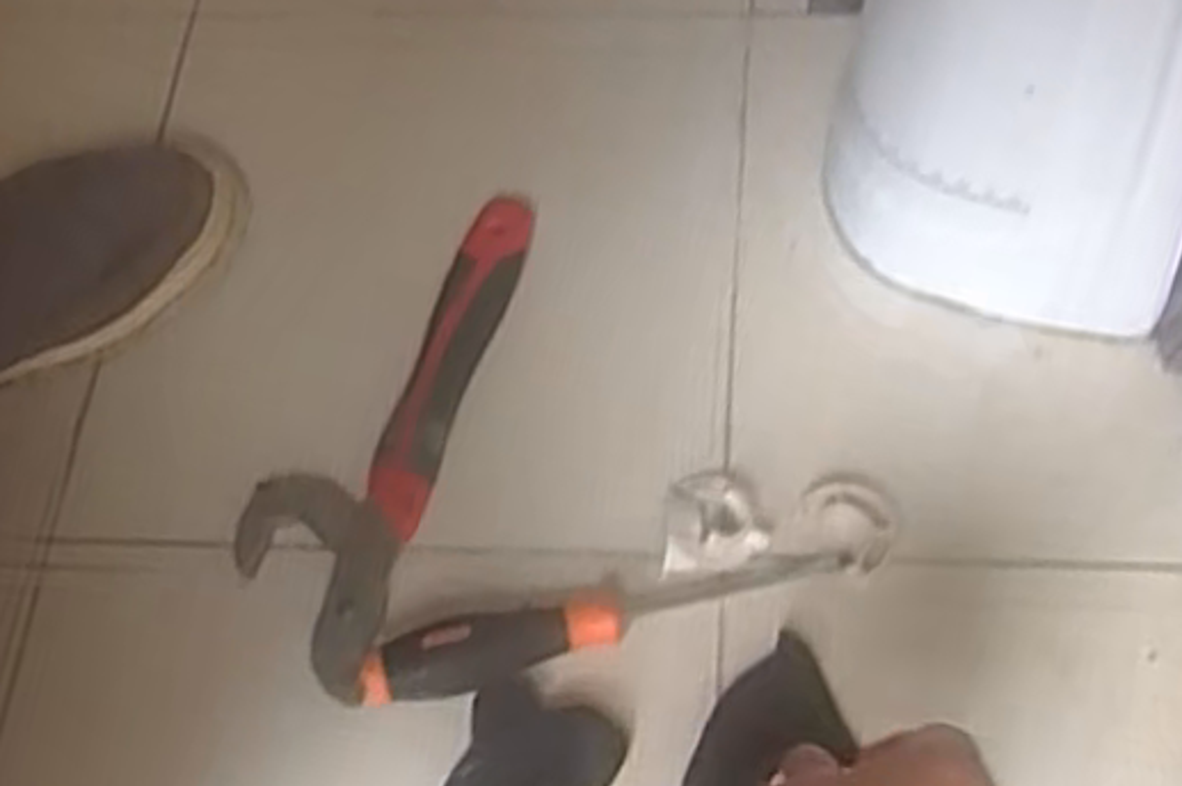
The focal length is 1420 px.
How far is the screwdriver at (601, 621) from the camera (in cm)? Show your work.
Edges: (362, 704), (831, 552)
True size parallel to the image plane ≈ 20.2 cm
Size in pixels = √((831 − 362)² + (704 − 552)²) = 493 px
Depth = focal length × true size ÷ size in pixels = 1420 × 20.2 ÷ 493 = 58.2 cm
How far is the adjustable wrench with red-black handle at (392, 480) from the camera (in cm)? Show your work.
Edges: (518, 195), (328, 693)
True size parallel to the image plane ≈ 24.0 cm
Size in pixels = √((518 − 328)² + (693 − 195)²) = 533 px
Depth = focal length × true size ÷ size in pixels = 1420 × 24.0 ÷ 533 = 63.9 cm
